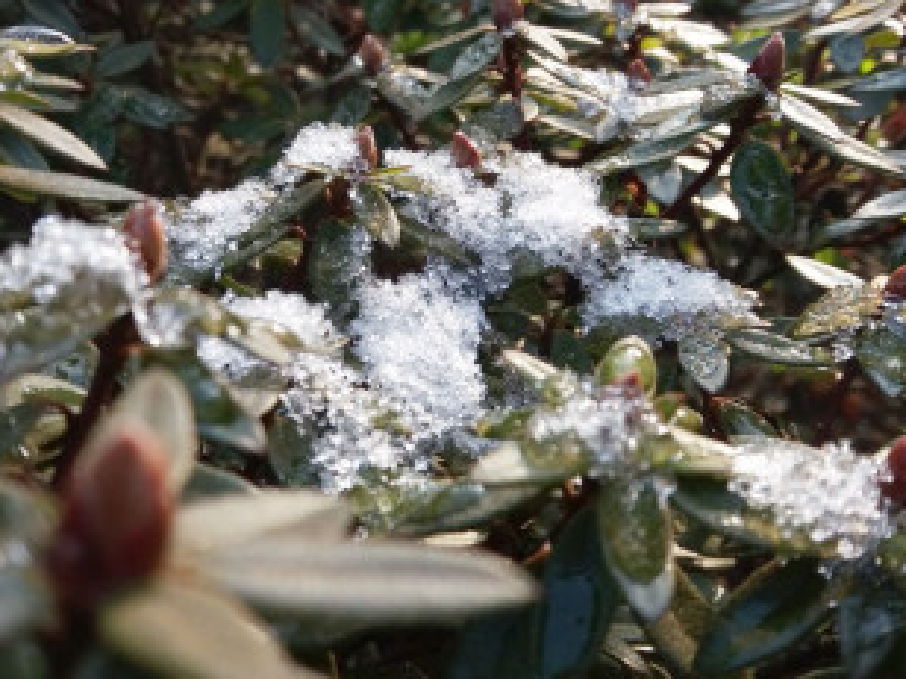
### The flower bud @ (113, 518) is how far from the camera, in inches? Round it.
10 in

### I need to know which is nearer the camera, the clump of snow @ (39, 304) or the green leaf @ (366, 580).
The green leaf

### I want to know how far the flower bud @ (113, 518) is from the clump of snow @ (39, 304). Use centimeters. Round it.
8 cm

